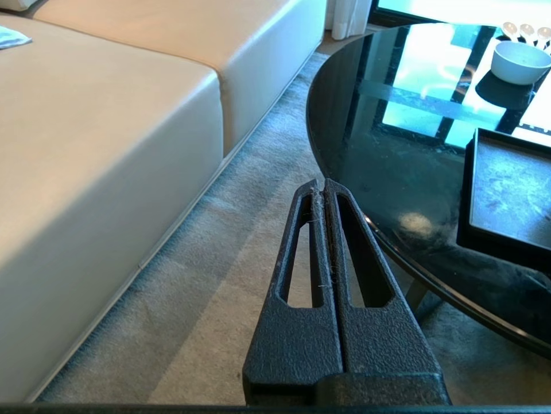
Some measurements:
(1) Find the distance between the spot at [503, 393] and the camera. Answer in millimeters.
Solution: 767 mm
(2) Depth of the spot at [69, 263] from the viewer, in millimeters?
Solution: 571 mm
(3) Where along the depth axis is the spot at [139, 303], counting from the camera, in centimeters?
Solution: 88.2 cm
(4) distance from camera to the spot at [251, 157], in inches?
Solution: 49.8 in
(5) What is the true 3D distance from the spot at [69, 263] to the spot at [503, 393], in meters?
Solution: 0.879 m
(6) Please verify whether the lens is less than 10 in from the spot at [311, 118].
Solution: nope
